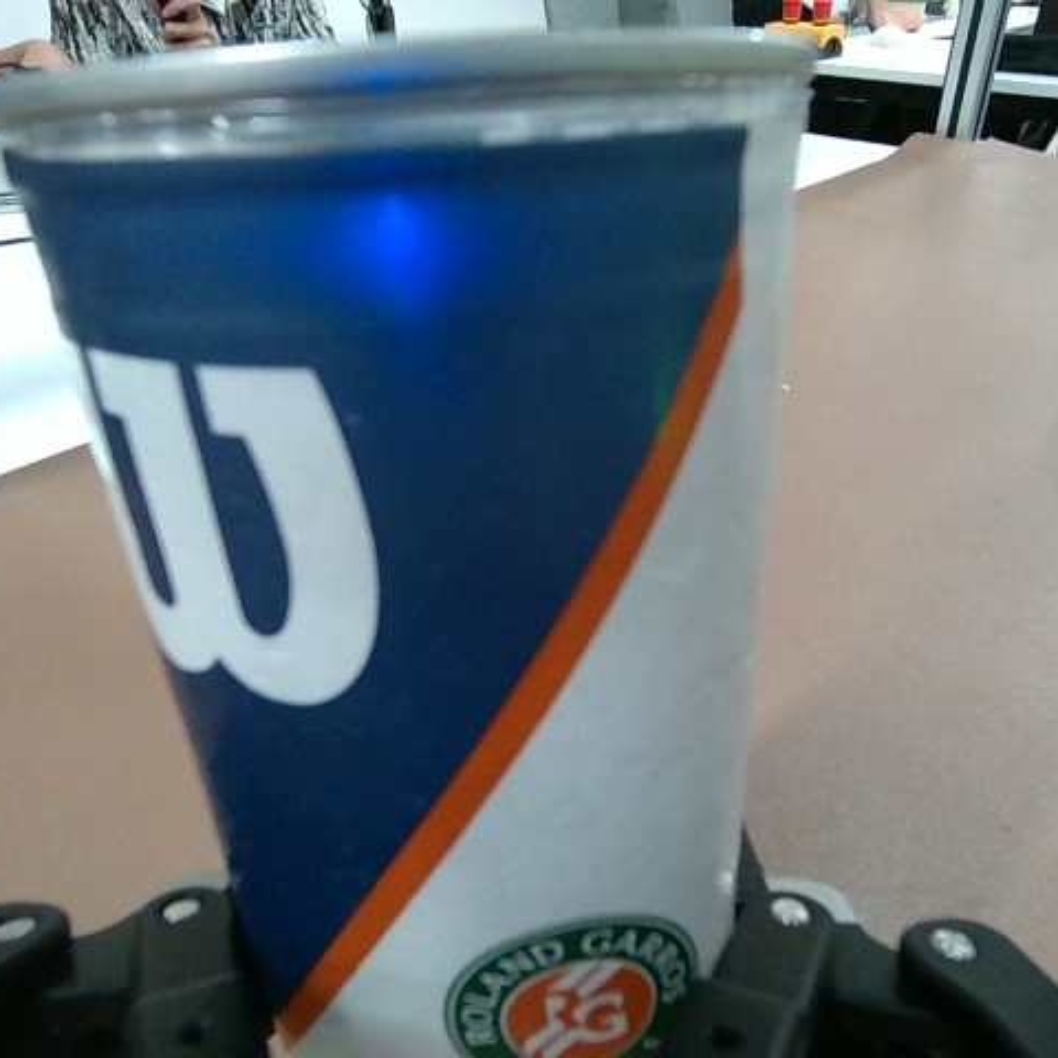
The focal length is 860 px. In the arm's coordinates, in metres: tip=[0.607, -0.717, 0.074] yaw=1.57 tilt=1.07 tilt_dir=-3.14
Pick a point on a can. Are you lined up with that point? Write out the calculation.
Can: pixel (439, 574)
Going straight down, the gripper lands at: (539, 1047)
Error right in the image ≈ 0.001 m
Error up in the image ≈ -0.049 m, after correcting for the viewing angle (in raw pixels, the point is above the landing spot)
Image right, in the arm's axes = (cos(yaw), sin(yaw)) = (cos(1.57), sin(1.57)) = (0.001, 1.000)
Image up, in the arm's axes = (-sin(yaw), cos(yaw)) = (-1.000, 0.001)
Move = error right * image right + error up * image up = 0.001 * (0.001, 1.000) + (-0.049) * (-1.000, 0.001) = (0.049, 0.001) m
New position = tip + move = (0.607, -0.717) + (0.049, 0.001) = (0.656, -0.716) m
Length of the move = sqrt(0.049^2 + 0.001^2) = 0.049 m
Lined up (within 0.02 m)? 0.049 >= 0.02, so no
